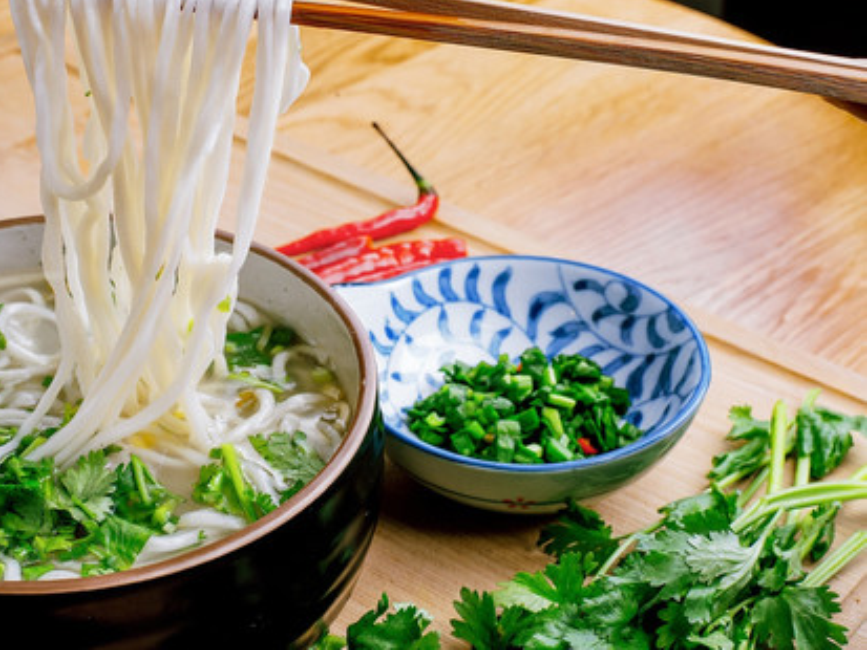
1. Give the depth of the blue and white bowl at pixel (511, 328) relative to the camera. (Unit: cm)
Around 70 cm.
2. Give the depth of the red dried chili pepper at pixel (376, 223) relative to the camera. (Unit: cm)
Around 75 cm.
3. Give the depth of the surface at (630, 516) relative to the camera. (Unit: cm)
Around 62 cm.
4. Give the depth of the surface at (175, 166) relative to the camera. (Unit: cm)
Around 57 cm.
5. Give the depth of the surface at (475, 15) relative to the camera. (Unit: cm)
Around 54 cm.
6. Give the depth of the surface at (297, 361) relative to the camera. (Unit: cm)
Around 61 cm.
